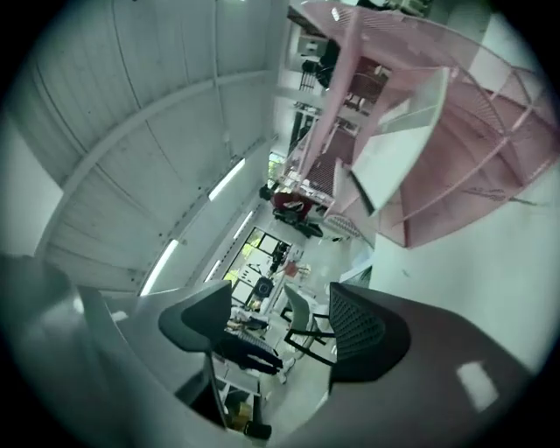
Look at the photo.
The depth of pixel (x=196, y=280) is 3.42 m.
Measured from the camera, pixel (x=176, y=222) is 2.14 m away.
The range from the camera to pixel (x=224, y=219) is 3.96 m.
